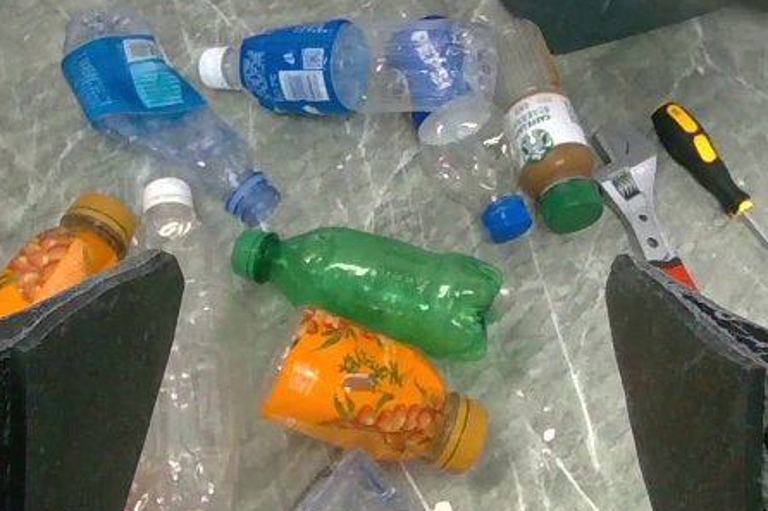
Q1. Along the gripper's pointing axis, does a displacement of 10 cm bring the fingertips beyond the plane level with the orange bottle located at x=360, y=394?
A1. yes

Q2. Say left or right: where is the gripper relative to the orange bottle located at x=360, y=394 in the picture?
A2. right

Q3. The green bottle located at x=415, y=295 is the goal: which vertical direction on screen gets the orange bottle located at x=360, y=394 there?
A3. up

